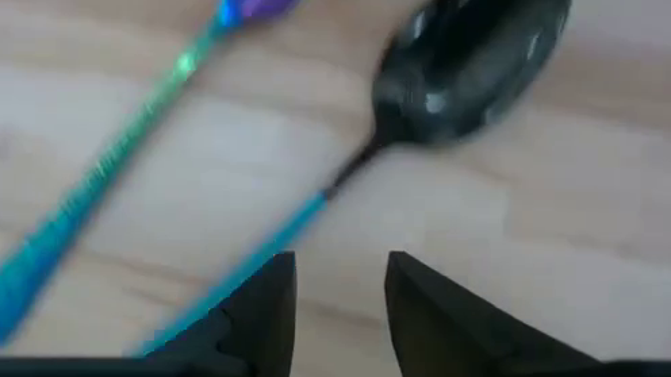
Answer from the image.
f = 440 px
- The possibly iridescent fork at column 133, row 141 stays where it is. Does the spoon at column 456, row 52 need to be moved left or right to reach it?
- Left
- Picture-wise, is the spoon at column 456, row 52 up or down from the possibly iridescent fork at column 133, row 141?
- Up
